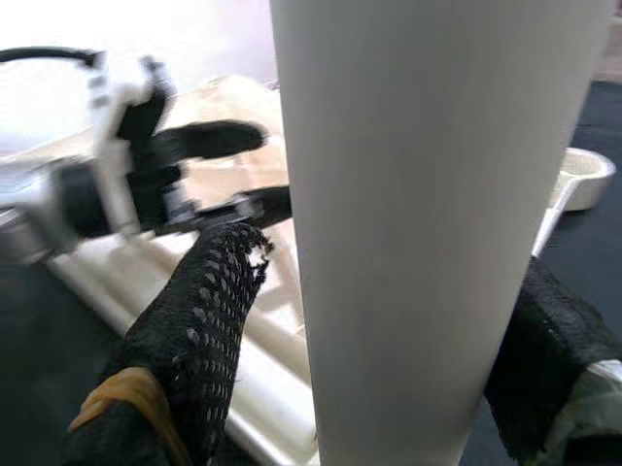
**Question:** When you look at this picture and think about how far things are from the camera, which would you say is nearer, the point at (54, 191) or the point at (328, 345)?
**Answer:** The point at (328, 345)

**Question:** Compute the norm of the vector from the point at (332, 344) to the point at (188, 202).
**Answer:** 19.0 centimetres

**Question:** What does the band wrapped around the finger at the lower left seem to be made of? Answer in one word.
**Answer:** Rubber

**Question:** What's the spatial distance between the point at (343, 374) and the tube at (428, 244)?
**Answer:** 2.8 centimetres

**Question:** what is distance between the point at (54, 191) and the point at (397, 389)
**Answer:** 21.4 centimetres

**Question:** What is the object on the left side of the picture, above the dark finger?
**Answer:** It is a blurry robot gripper with black-tipped fingers and a cable.

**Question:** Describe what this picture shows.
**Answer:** A gripper with dark, worn fabric-covered fingers is around a smooth, pale grey upright object, with another robot gripper, a cream-coloured tray-like item and a small pale round object on a dark surface behind it.

